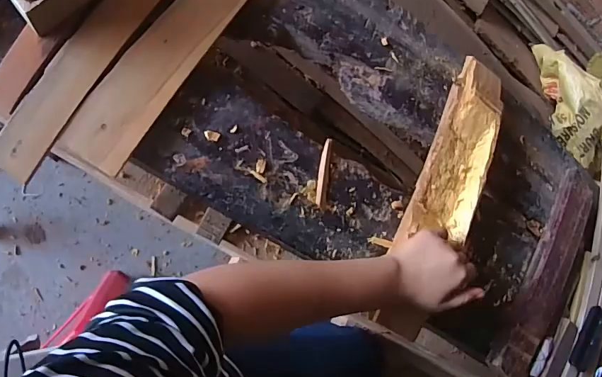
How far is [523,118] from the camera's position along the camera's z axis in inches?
25.61

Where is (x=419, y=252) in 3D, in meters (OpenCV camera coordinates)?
(0.133, 0.068, 0.469)

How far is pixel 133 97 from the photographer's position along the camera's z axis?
464 millimetres

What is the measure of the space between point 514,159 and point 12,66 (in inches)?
28.56

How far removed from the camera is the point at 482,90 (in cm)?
57.6

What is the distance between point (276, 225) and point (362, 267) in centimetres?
13.1

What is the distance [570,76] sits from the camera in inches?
45.43

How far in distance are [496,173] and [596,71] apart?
1.075 m

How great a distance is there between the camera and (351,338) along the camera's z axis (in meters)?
0.702

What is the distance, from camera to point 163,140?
0.481 meters

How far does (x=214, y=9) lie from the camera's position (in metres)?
0.510

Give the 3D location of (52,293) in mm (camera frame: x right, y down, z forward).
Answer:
(-654, 281, 998)

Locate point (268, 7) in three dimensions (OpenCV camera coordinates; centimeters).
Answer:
(-3.5, -24.1, 54.8)

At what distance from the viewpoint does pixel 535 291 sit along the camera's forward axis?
23.51 inches

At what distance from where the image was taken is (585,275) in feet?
2.162

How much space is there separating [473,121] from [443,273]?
24.6 cm
